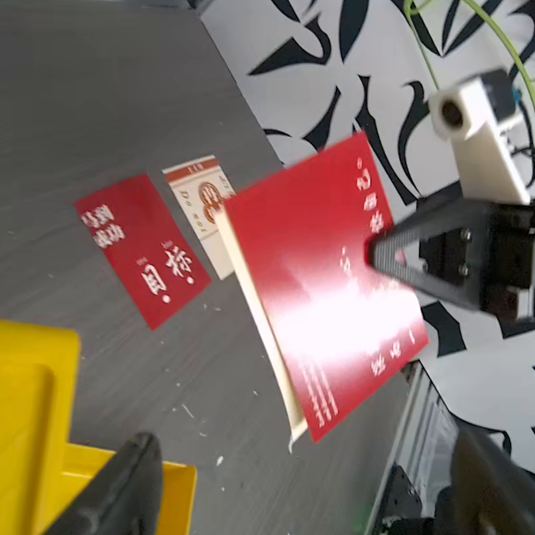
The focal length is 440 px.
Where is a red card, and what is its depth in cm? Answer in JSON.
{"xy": [126, 217], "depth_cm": 47.5}
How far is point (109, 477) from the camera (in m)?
0.082
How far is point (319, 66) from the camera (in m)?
0.760
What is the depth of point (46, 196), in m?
0.416
